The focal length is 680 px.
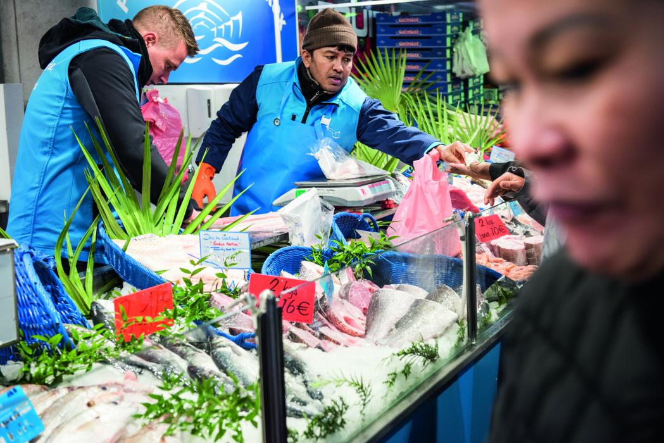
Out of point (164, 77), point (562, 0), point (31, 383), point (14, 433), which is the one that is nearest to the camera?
point (562, 0)

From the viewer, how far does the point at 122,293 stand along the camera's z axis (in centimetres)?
226

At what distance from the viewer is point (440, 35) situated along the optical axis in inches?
276

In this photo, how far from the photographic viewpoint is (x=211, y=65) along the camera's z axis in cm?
539

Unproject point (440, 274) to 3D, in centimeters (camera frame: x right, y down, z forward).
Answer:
(36, 18, 227)

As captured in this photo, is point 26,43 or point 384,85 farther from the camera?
point 384,85

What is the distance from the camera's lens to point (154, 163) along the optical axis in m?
2.84

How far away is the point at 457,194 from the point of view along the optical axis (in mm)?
3418

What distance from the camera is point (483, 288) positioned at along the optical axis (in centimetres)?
249

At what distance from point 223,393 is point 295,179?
2.89 m

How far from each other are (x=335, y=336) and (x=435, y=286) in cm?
55

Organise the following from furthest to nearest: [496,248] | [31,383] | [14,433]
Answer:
[496,248], [31,383], [14,433]

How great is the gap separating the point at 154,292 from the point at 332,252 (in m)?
0.89

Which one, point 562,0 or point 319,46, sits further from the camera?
point 319,46

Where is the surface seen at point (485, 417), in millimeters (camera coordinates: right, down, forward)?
(561, 715, 2467)

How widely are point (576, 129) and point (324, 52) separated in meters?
3.80

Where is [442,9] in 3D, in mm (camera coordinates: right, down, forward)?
(1135, -2188, 6965)

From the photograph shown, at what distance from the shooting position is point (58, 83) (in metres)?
2.82

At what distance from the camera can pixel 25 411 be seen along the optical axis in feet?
4.21

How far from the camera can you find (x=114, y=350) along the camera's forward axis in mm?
1567

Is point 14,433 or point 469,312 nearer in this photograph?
point 14,433

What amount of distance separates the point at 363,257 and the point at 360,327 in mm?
452

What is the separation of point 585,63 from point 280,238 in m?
2.58
